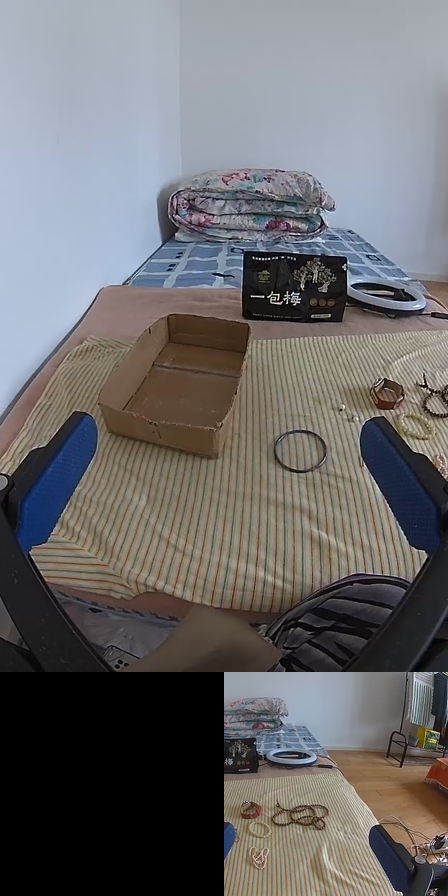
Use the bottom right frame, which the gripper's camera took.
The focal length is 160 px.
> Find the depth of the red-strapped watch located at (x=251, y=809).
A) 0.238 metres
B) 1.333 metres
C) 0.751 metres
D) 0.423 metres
D
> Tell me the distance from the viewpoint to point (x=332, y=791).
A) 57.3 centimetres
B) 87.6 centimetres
A
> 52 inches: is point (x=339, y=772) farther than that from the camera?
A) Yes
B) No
B
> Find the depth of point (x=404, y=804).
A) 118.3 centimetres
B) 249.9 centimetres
A
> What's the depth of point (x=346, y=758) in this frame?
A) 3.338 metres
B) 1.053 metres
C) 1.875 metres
C
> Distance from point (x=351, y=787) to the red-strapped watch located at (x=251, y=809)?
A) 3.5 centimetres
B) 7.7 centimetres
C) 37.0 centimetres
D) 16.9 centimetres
C
